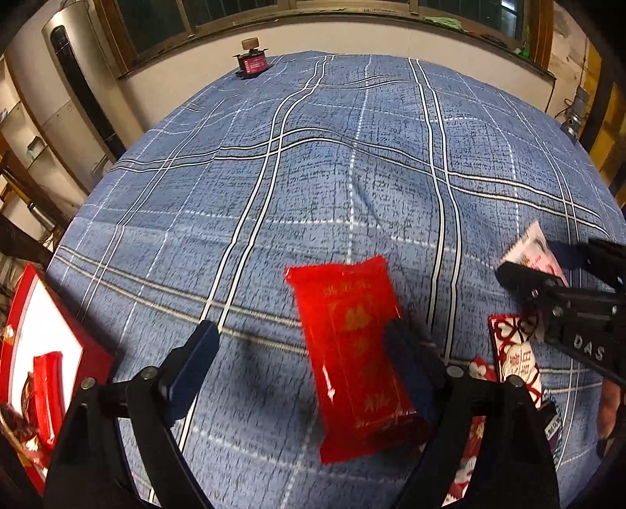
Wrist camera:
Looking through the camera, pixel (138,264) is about 7.1 in away.
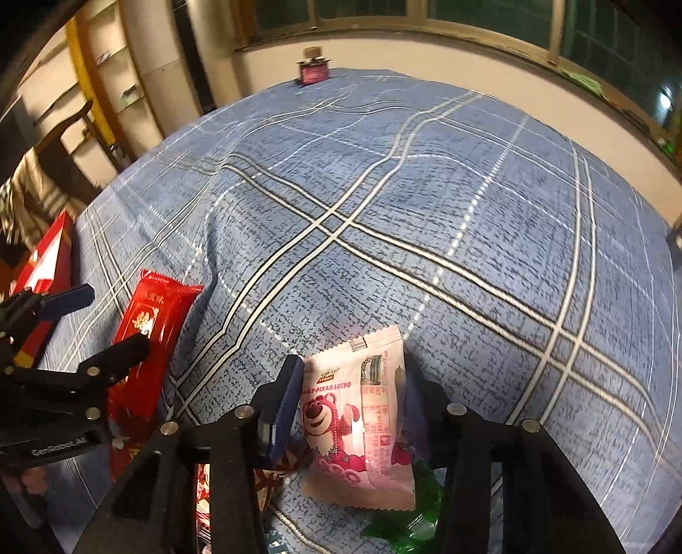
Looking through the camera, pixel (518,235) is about 4.7 in away.
